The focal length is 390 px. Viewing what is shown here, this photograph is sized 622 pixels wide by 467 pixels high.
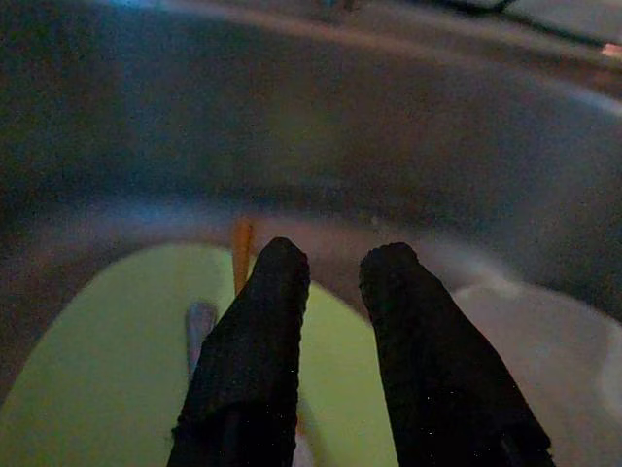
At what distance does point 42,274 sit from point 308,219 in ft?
0.647

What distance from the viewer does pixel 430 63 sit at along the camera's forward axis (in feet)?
0.858

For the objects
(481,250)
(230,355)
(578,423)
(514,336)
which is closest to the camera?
(230,355)

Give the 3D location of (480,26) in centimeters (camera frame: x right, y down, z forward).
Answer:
(14.7, -17.4, 32.7)

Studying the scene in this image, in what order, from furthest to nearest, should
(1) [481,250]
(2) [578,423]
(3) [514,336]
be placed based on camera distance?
1. (1) [481,250]
2. (3) [514,336]
3. (2) [578,423]

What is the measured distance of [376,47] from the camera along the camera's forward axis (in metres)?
0.253

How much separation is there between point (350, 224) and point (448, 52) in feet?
0.506

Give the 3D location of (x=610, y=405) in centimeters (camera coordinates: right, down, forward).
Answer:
(18.1, 10.5, 23.0)

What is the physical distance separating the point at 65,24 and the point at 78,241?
0.137 m

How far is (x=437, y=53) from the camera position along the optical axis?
0.861ft

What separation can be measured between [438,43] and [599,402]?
10.01 inches

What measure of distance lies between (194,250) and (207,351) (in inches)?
9.61

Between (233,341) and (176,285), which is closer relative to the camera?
(233,341)

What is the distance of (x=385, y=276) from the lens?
88 mm

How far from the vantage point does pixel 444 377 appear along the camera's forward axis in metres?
0.060

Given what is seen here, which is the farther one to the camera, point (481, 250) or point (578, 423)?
point (481, 250)

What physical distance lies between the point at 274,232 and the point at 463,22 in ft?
0.782

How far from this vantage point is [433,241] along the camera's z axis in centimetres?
34.5

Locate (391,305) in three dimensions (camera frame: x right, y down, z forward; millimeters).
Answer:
(17, 16, 80)

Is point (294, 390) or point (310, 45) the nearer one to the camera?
point (294, 390)

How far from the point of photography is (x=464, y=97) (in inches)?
10.91

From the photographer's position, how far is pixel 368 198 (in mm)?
335

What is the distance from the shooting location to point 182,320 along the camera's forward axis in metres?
0.257
